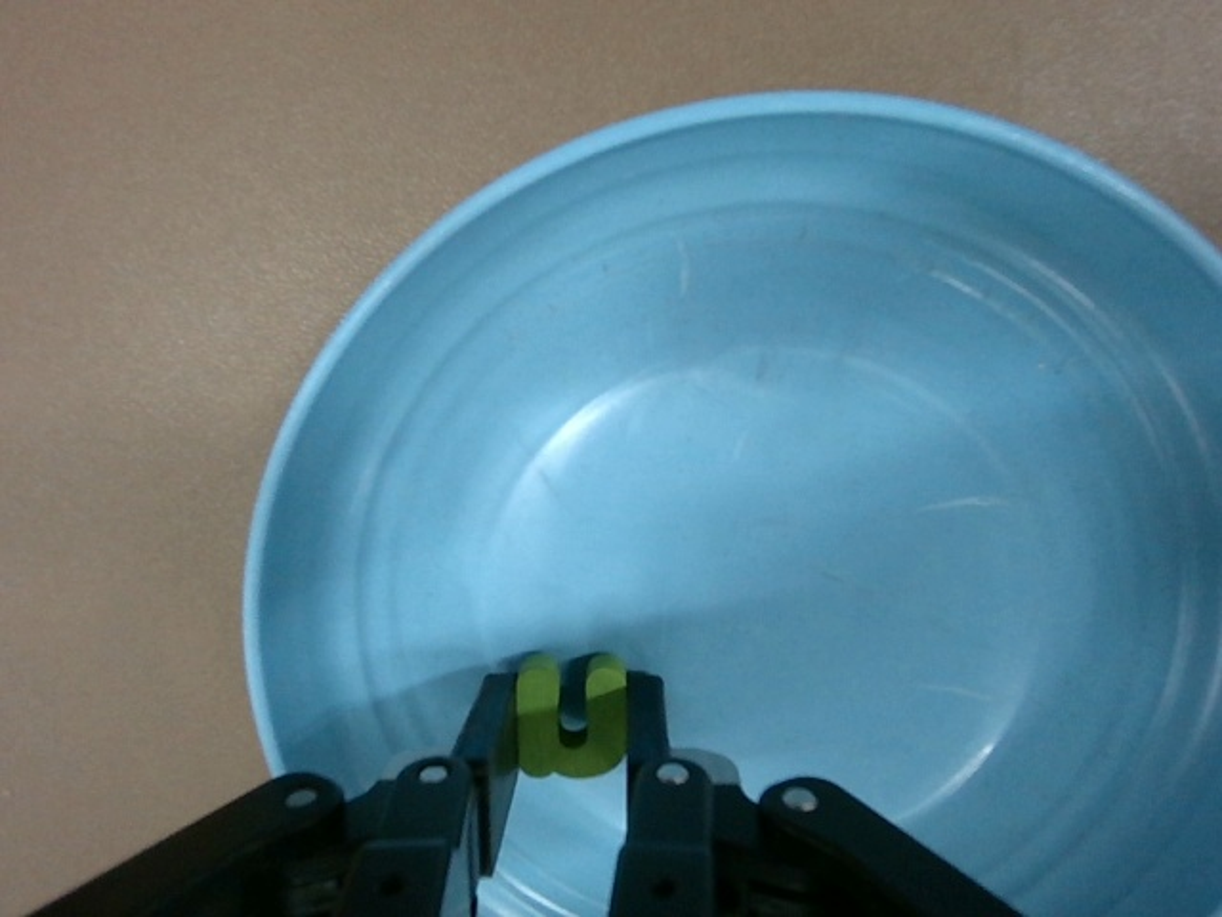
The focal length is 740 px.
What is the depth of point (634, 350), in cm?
14.5
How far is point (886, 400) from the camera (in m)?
0.146
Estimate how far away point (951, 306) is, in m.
0.139
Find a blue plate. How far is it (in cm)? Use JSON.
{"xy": [808, 402], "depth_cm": 14.7}
